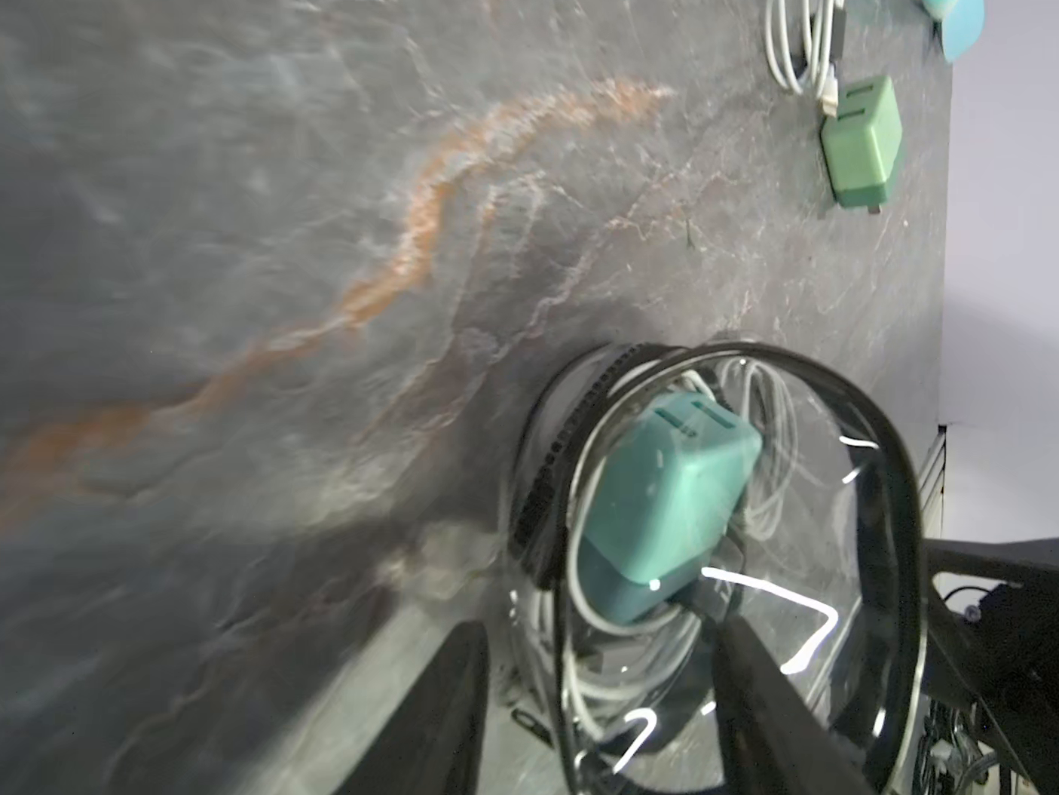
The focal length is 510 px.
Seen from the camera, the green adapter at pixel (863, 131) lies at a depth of 241 mm.
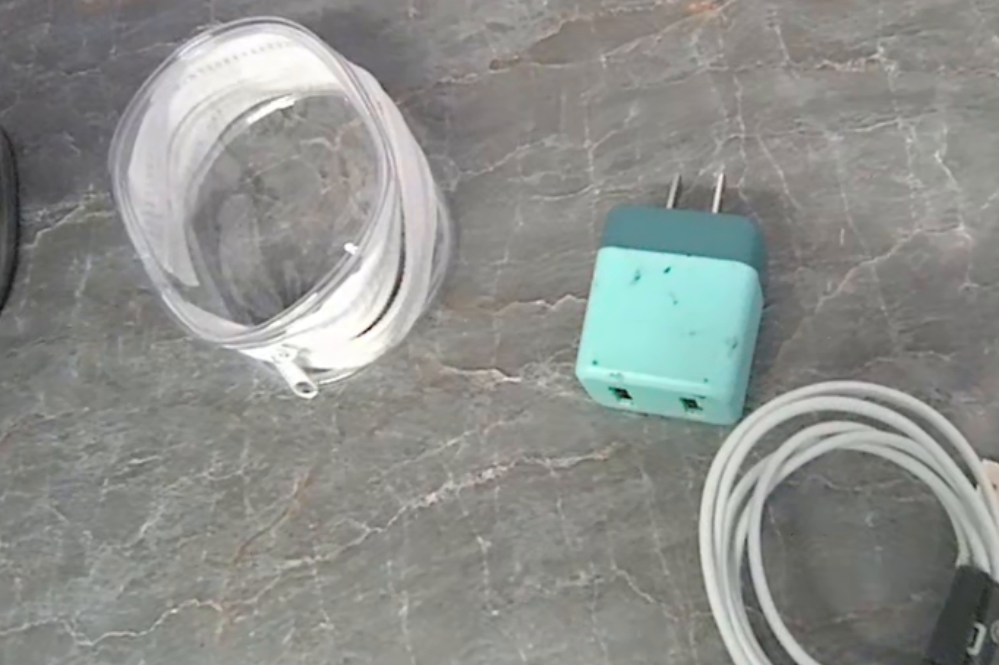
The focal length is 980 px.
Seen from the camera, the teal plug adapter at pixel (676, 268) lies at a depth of 246 mm.
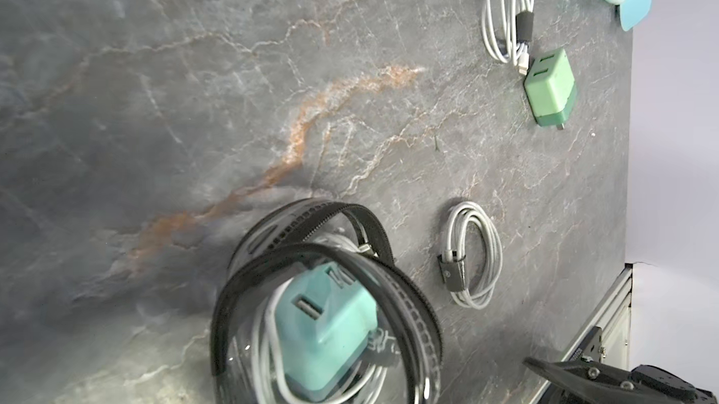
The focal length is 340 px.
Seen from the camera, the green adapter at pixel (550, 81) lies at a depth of 284 mm.
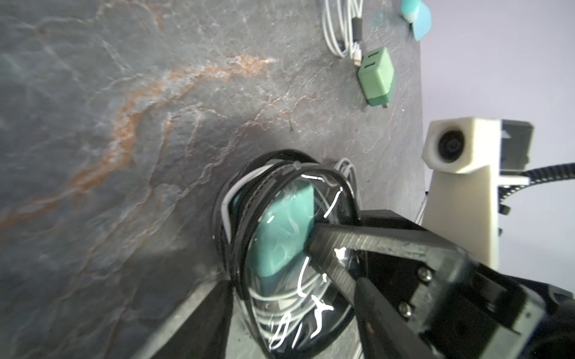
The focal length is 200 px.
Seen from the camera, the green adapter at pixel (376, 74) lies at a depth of 217 mm.
